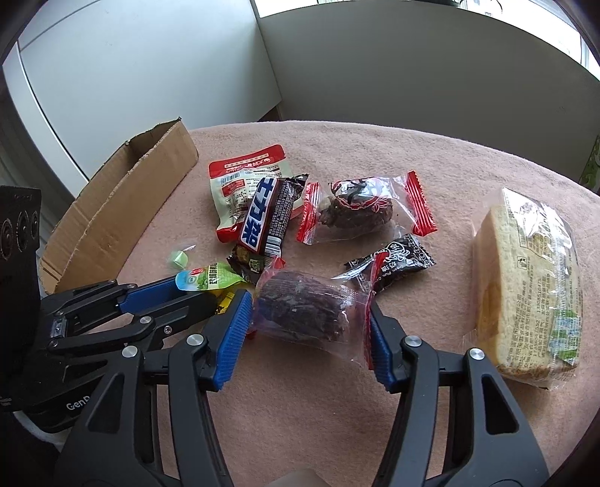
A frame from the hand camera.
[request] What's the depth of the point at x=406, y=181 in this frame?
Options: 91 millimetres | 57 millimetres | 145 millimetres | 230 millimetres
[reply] 145 millimetres
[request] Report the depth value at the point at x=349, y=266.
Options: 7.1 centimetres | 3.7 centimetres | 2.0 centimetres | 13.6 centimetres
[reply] 13.6 centimetres
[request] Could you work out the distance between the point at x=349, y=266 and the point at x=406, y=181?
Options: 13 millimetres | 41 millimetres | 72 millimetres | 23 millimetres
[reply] 72 millimetres
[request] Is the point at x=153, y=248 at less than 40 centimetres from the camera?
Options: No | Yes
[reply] Yes
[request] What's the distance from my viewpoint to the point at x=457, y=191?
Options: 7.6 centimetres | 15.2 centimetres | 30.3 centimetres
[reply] 15.2 centimetres
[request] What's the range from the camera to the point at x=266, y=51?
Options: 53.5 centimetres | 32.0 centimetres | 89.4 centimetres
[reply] 53.5 centimetres
